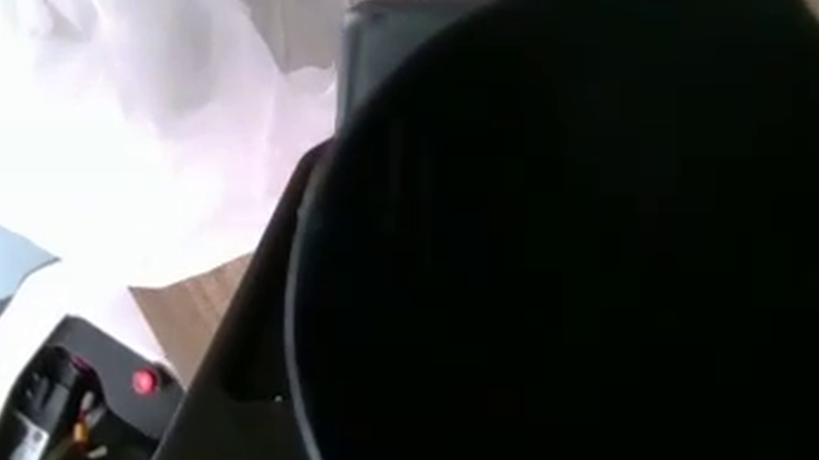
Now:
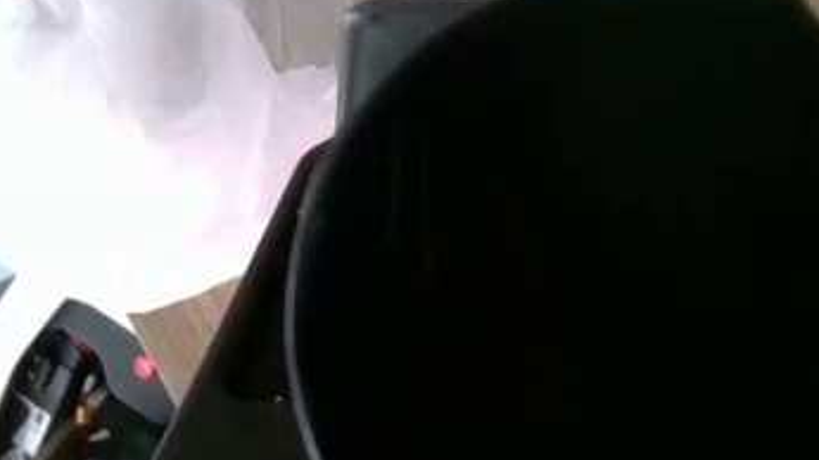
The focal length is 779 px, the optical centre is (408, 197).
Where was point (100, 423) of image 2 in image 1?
[99, 440]
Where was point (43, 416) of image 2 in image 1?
[41, 434]
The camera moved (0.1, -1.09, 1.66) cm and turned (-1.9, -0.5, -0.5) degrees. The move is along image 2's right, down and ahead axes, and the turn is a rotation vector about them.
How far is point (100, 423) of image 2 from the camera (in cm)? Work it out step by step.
Match in image 1: (99, 440)
Lens distortion: small
Without the rotation = (99, 440) rotated by (1.9, 0.5, 0.5) degrees = (108, 409)
Shift in y = 409 - 423 = -14 px
Pixels from centre = 409 - 197 = 212 px
Depth = (focal length * move down - pixels from centre * move ahead) / shift = (779 * (-1.09) - 212 * 1.66) / (-14) = (-849.11 - 351.92) / (-14) = -1201.03 / (-14) = 85.8 cm
